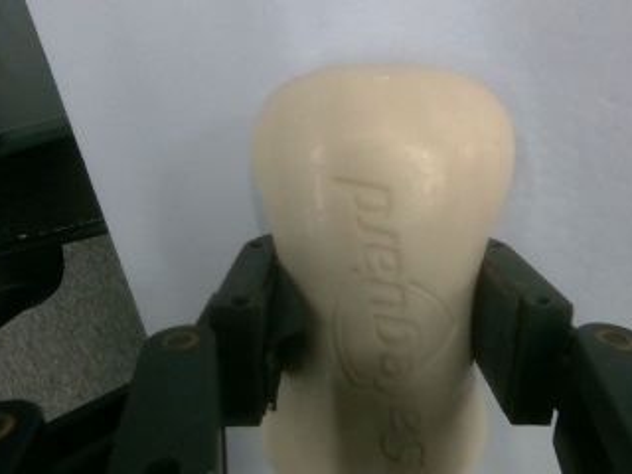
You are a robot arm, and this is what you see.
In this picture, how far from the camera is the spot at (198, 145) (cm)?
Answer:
10.5 cm
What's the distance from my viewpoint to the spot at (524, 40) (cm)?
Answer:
9.3 cm
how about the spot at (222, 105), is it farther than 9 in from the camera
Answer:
nope
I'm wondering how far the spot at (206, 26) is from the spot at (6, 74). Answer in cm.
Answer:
14.3 cm
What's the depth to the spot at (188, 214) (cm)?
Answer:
11.0 cm
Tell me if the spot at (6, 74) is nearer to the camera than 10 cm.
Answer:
nope
